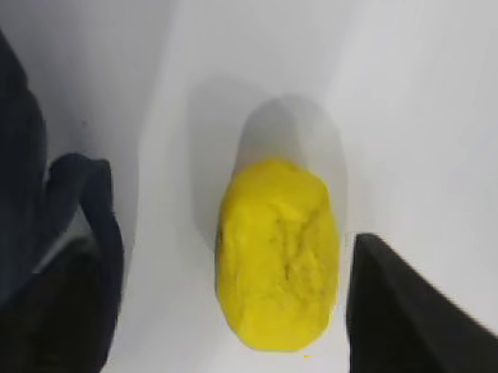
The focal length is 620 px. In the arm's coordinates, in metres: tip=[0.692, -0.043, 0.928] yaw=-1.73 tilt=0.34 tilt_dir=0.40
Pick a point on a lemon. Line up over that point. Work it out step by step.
Lemon: at (280, 251)
Going straight down, the gripper lands at: (270, 173)
Gap right in the picture ~ 0.005 m
Gap up in the picture ~ -0.025 m
Picture right, in the arm's axes = (cos(yaw), sin(yaw)) = (cos(-1.73), sin(-1.73)) = (-0.159, -0.987)
Picture up, in the arm's axes = (-sin(yaw), cos(yaw)) = (0.987, -0.159)
Move = gap right * picture right + gap up * picture up = 0.005 * (-0.159, -0.987) + (-0.025) * (0.987, -0.159) = (-0.025, -0.001) m
Target = tip + move = (0.692, -0.043) + (-0.025, -0.001) = (0.667, -0.044) m
Distance to move = sqrt((-0.025)**2 + (-0.001)**2) = 0.025 m
Lined up to begin with (within 0.02 m)? 0.025 >= 0.02, so no
